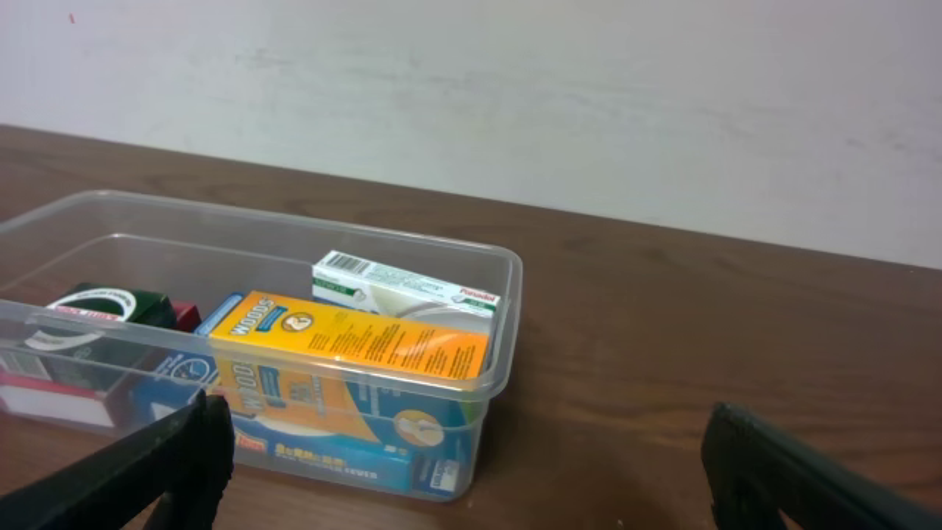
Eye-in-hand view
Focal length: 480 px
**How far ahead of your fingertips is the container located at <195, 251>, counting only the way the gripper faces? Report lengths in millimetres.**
244 millimetres.

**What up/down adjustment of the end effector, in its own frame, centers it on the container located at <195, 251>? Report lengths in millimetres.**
It's 64 millimetres down in the gripper's frame.

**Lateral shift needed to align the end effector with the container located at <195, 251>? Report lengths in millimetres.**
Approximately 199 millimetres to the left.

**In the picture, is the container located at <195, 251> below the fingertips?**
No.

